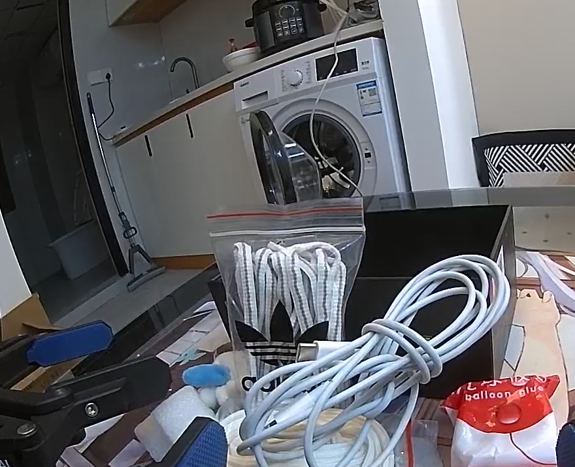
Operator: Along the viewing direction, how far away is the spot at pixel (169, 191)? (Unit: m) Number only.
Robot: 2.14
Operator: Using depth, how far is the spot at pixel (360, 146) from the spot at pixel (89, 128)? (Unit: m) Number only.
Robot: 1.76
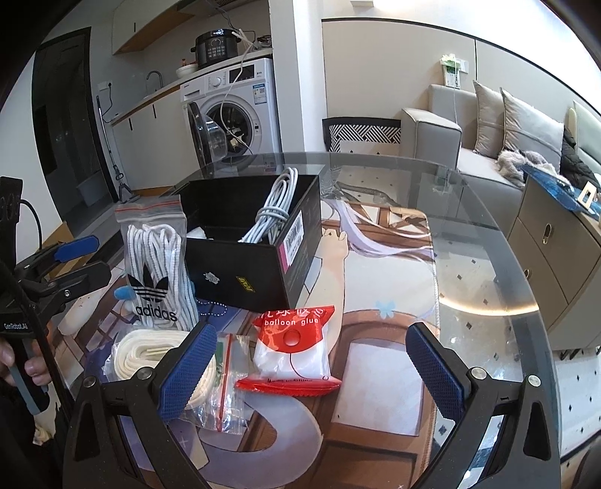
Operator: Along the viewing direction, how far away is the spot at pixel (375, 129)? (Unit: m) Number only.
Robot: 1.35
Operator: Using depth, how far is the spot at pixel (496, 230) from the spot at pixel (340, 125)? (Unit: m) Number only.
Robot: 1.43
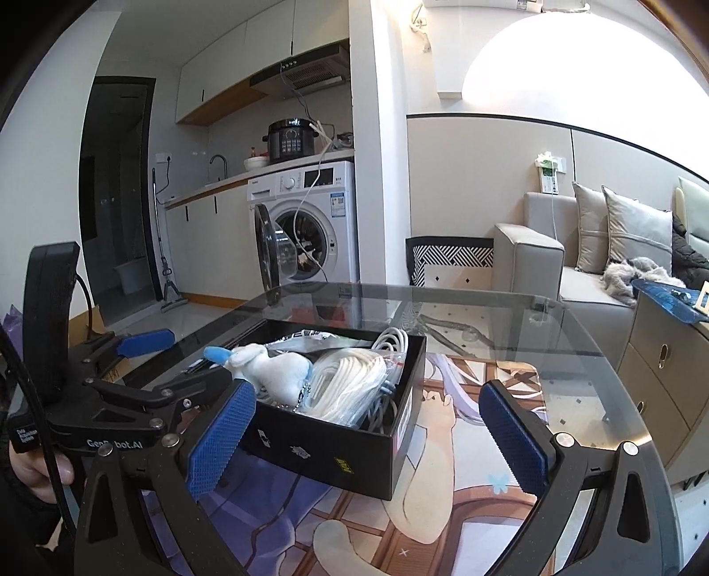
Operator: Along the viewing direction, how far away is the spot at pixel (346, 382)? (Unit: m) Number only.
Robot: 0.18
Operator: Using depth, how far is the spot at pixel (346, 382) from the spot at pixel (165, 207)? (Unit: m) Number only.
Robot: 2.47
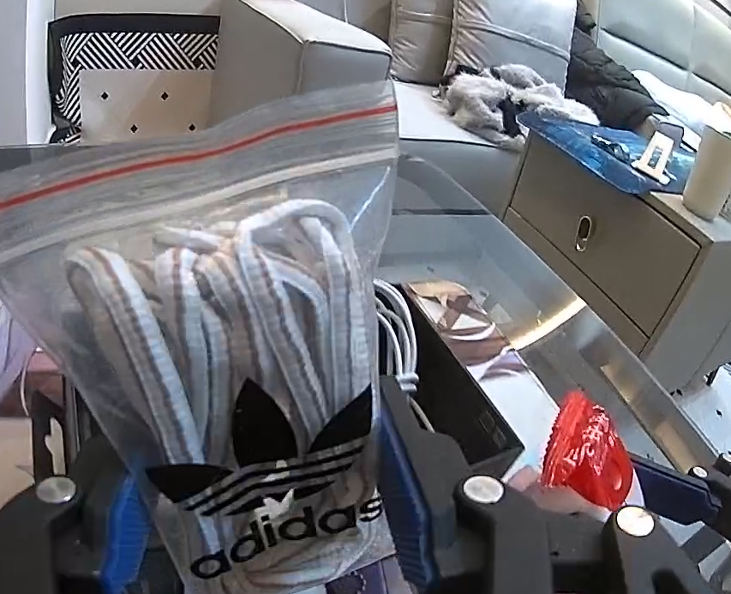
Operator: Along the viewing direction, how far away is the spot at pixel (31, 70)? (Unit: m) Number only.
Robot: 0.90
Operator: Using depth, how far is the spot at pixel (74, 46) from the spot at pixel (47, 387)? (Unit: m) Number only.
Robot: 1.42
